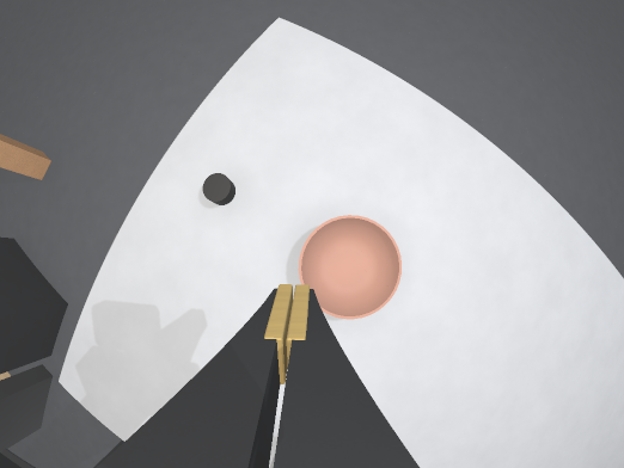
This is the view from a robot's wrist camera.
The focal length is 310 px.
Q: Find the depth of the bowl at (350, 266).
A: ~35.1 centimeters
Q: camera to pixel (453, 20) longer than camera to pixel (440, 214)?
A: yes
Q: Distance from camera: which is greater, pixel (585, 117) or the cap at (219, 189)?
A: pixel (585, 117)
